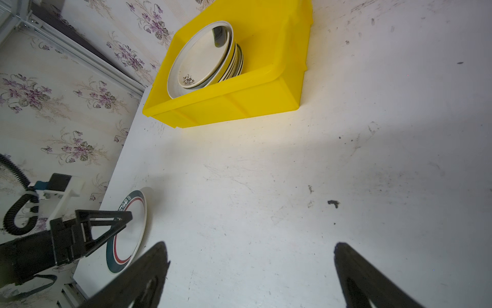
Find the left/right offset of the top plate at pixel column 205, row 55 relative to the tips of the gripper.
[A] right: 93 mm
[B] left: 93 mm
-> [B] left: 93 mm
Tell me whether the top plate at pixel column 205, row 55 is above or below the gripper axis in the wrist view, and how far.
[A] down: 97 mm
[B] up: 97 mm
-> [B] up: 97 mm
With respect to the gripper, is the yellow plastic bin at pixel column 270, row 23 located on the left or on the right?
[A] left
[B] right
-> [B] right
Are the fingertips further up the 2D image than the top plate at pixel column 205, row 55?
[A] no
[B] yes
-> [A] no
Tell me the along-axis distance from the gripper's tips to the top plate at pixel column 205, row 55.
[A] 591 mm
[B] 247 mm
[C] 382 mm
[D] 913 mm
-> [C] 382 mm
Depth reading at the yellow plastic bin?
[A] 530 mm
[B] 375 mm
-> [B] 375 mm
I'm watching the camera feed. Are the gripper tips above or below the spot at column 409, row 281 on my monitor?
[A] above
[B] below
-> [A] above
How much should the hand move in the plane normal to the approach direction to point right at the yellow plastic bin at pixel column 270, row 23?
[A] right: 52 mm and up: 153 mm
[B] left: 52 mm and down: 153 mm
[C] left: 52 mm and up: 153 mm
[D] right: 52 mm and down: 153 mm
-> [A] right: 52 mm and up: 153 mm
